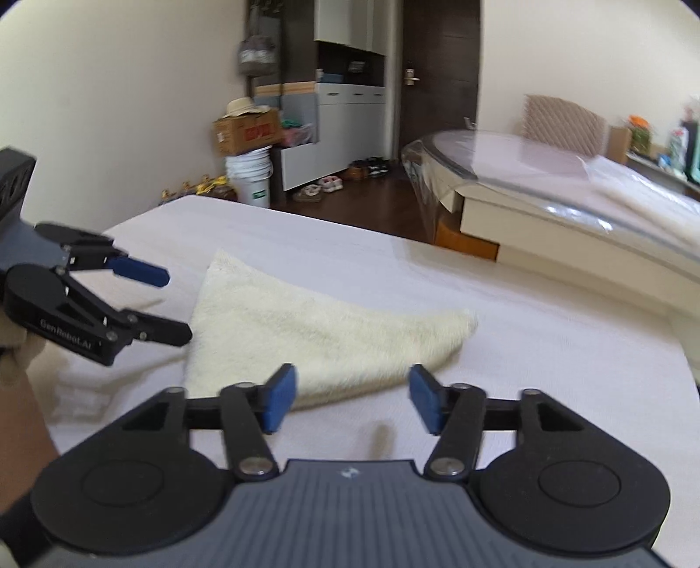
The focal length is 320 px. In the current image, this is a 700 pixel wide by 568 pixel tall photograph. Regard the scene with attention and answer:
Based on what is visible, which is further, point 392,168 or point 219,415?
point 392,168

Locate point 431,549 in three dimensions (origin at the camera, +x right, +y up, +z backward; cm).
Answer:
(1.2, -3.8, -3.6)

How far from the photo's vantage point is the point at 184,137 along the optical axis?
162.4 centimetres

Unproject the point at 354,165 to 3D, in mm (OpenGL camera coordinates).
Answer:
(28, 1129, -2720)

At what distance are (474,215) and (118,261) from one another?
344mm

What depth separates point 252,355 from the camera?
199 millimetres

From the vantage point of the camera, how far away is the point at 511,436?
15.9 centimetres

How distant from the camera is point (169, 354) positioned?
0.216 m

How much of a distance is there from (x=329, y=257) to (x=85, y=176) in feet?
5.494

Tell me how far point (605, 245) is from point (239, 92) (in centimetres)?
229.3

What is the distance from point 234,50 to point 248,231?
2.076 metres

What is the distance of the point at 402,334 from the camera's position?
21.7cm

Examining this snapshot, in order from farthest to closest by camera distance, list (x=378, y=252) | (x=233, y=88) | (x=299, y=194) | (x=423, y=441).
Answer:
(x=299, y=194) > (x=233, y=88) > (x=378, y=252) > (x=423, y=441)

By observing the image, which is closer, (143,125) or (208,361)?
(208,361)

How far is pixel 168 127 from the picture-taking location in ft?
4.917

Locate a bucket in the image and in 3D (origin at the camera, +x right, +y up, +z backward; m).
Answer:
[252, 179], at (-0.630, 0.722, -1.915)

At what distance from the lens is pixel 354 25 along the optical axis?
2001 mm

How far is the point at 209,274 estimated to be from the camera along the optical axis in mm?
283
